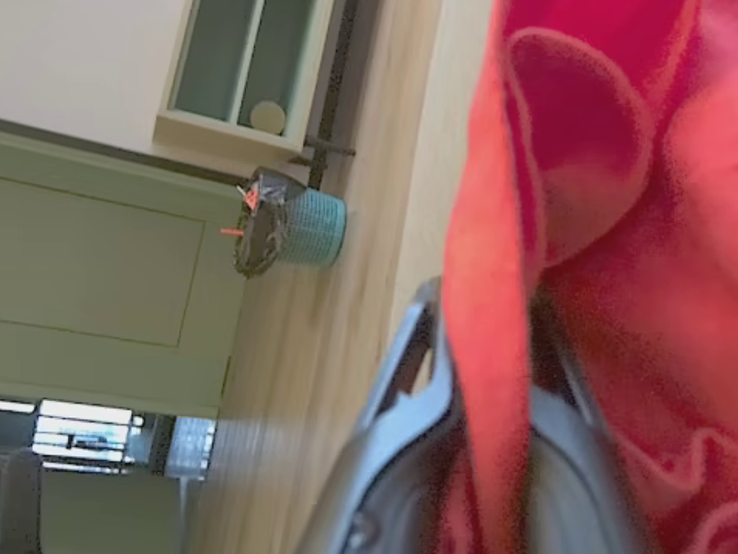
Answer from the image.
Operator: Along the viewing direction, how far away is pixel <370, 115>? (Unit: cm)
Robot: Depth: 205.9 cm.
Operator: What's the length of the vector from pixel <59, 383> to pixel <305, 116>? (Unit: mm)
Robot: I get 1738 mm.
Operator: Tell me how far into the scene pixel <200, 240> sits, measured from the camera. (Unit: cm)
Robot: Its depth is about 330.2 cm.
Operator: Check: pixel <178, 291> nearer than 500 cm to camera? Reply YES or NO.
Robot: YES
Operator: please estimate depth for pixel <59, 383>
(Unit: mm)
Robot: Its depth is about 3244 mm.
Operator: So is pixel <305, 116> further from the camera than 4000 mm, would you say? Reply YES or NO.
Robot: NO
